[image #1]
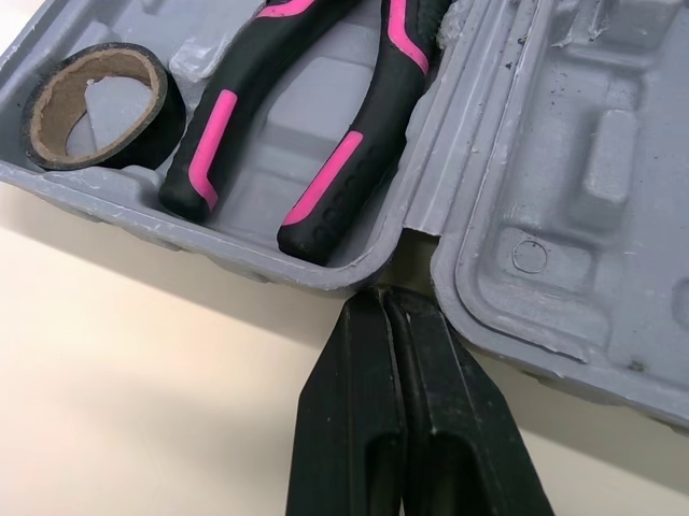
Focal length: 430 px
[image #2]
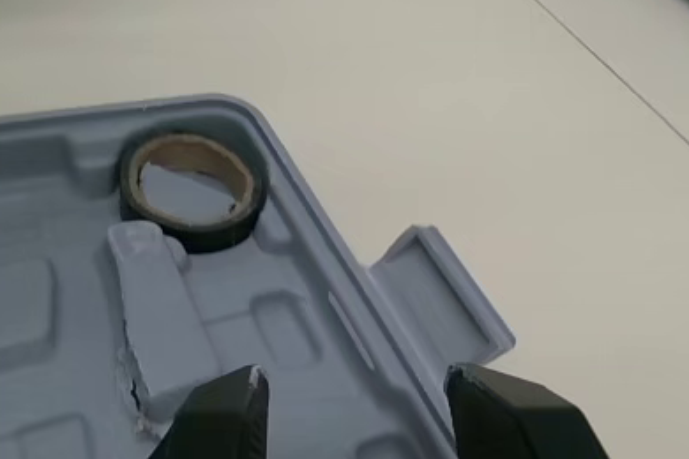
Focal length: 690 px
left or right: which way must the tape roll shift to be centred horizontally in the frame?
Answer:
right
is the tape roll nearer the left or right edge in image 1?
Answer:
left
